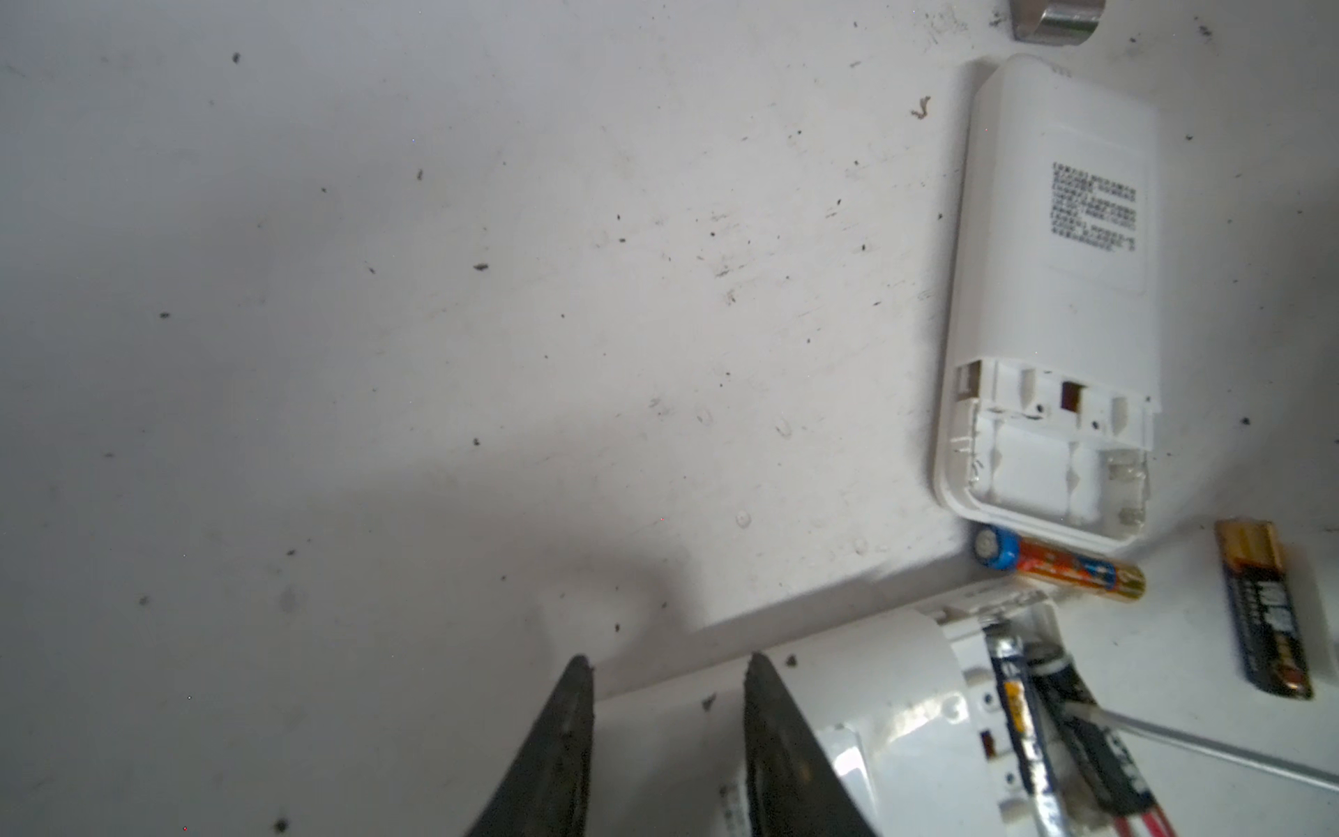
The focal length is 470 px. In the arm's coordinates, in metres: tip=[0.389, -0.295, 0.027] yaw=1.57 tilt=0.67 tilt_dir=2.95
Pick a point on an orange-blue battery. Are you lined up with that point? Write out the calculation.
Orange-blue battery: at (1006, 550)
Where the gripper would land, going straight down: (662, 680)
Offset right in the picture ~ 0.089 m
Offset up in the picture ~ 0.021 m
Picture right, in the arm's axes = (cos(yaw), sin(yaw)) = (cos(1.57), sin(1.57)) = (0.001, 1.000)
Picture up, in the arm's axes = (-sin(yaw), cos(yaw)) = (-1.000, 0.001)
Move = offset right * picture right + offset up * picture up = 0.089 * (0.001, 1.000) + 0.021 * (-1.000, 0.001) = (-0.021, 0.089) m
Goal = tip + move = (0.389, -0.295) + (-0.021, 0.089) = (0.368, -0.206) m
Distance to move = sqrt((-0.021)**2 + 0.089**2) = 0.091 m
Lined up (within 0.02 m)? 0.091 >= 0.02, so no
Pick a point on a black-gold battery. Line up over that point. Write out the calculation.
Black-gold battery: at (1020, 702)
Where the gripper would land, going straight down: (662, 680)
Offset right in the picture ~ 0.084 m
Offset up in the picture ~ -0.010 m
Picture right, in the arm's axes = (cos(yaw), sin(yaw)) = (cos(1.57), sin(1.57)) = (0.001, 1.000)
Picture up, in the arm's axes = (-sin(yaw), cos(yaw)) = (-1.000, 0.001)
Move = offset right * picture right + offset up * picture up = 0.084 * (0.001, 1.000) + (-0.010) * (-1.000, 0.001) = (0.010, 0.084) m
Goal = tip + move = (0.389, -0.295) + (0.010, 0.084) = (0.399, -0.211) m
Distance to move = sqrt(0.010**2 + 0.084**2) = 0.085 m
Lined up already (within 0.02 m)? 0.085 >= 0.02, so no
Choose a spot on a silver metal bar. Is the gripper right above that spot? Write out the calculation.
Silver metal bar: at (1141, 727)
Where the gripper would land, going straight down: (662, 680)
Offset right in the picture ~ 0.127 m
Offset up in the picture ~ -0.021 m
Picture right, in the arm's axes = (cos(yaw), sin(yaw)) = (cos(1.57), sin(1.57)) = (0.001, 1.000)
Picture up, in the arm's axes = (-sin(yaw), cos(yaw)) = (-1.000, 0.001)
Move = offset right * picture right + offset up * picture up = 0.127 * (0.001, 1.000) + (-0.021) * (-1.000, 0.001) = (0.021, 0.127) m
Goal = tip + move = (0.389, -0.295) + (0.021, 0.127) = (0.410, -0.168) m
Distance to move = sqrt(0.021**2 + 0.127**2) = 0.129 m
Lined up (within 0.02 m)? 0.129 >= 0.02, so no
